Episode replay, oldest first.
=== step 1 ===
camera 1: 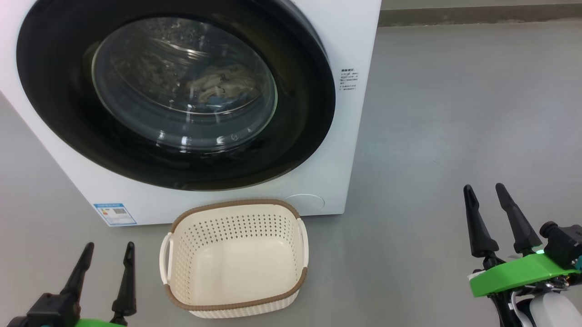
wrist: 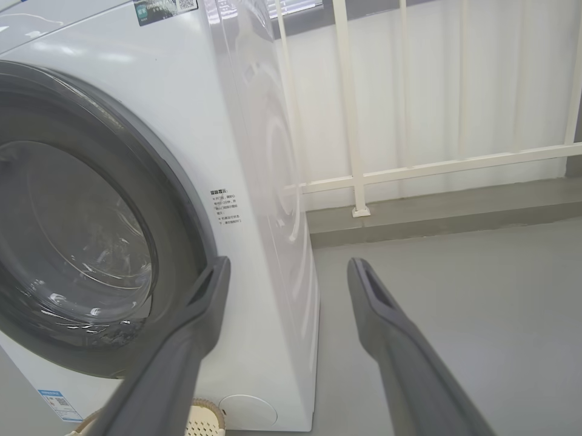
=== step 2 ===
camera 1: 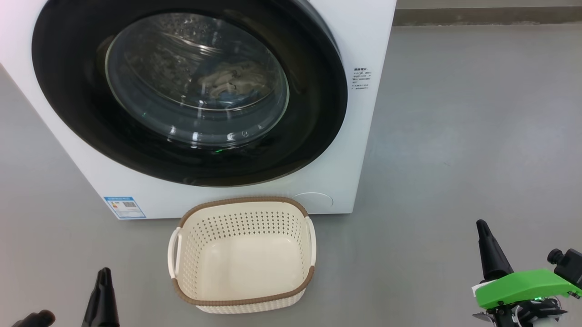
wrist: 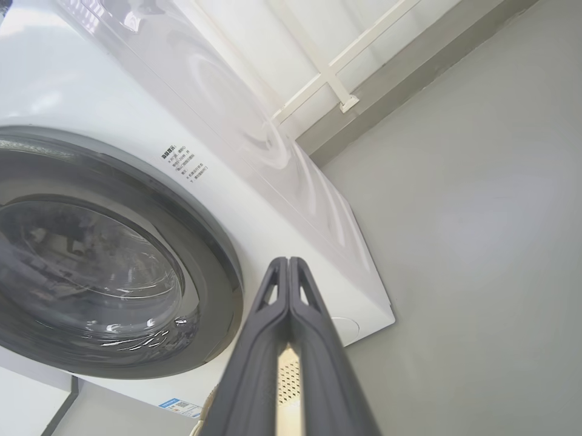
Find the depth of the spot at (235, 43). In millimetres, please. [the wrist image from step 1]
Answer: 359 mm
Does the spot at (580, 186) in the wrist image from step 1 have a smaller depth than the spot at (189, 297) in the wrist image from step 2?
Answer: Nope
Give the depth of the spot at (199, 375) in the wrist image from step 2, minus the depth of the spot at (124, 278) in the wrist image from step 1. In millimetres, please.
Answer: 125 mm
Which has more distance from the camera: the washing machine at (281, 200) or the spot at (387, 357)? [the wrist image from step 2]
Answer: The spot at (387, 357)
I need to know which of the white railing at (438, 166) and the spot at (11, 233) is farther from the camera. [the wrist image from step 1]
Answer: The white railing at (438, 166)
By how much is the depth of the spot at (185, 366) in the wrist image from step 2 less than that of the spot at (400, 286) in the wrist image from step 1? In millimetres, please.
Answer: 385 mm
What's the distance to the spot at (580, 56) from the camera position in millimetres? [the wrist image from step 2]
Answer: 631 mm
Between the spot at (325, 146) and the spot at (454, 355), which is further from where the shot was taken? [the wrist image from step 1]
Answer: The spot at (325, 146)
